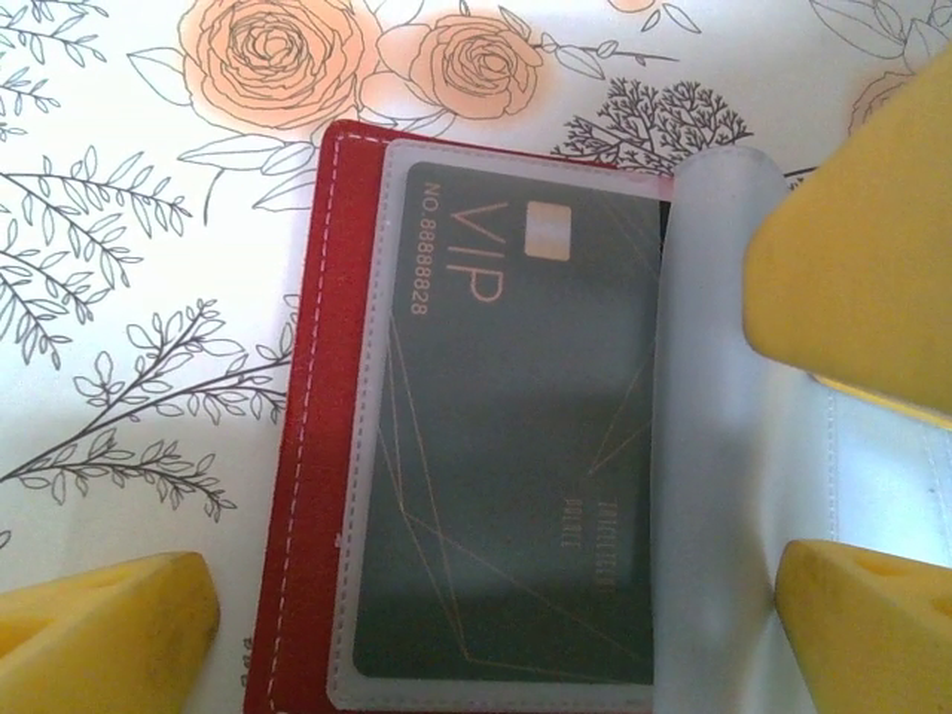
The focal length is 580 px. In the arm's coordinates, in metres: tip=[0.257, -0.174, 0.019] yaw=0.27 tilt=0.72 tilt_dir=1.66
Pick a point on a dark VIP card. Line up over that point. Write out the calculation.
Dark VIP card: pixel (507, 561)
Spot straight below the gripper: (491, 569)
Error right in the picture ≈ 0.002 m
Error up in the picture ≈ 0.000 m
Picture right, in the arm's axes = (cos(yaw), sin(yaw)) = (cos(0.27), sin(0.27)) = (0.964, 0.267)
Picture up, in the arm's axes = (-sin(yaw), cos(yaw)) = (-0.267, 0.964)
Move = error right × picture right + error up × picture up = 0.002 × (0.964, 0.267) + 0.000 × (-0.267, 0.964) = (0.002, 0.001) m
Target = tip + move = (0.257, -0.174) + (0.002, 0.001) = (0.259, -0.173) m
Length of the move = √(0.002² + 0.001²) = 0.002 m
Lined up before the move (within 0.02 m)? 0.002 < 0.02, so yes
